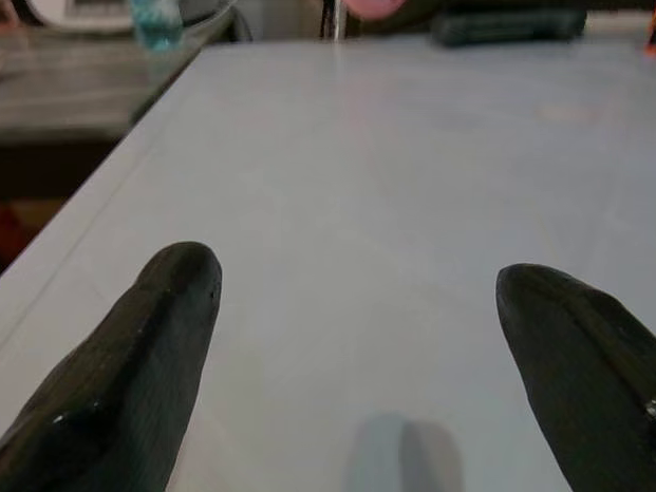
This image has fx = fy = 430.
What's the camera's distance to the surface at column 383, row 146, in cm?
~31.3 cm.

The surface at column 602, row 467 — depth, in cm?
~6.6 cm.

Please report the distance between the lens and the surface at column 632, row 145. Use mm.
~300 mm.

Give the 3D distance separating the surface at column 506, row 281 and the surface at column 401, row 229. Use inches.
~4.9 in.

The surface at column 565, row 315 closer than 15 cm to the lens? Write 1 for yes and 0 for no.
1

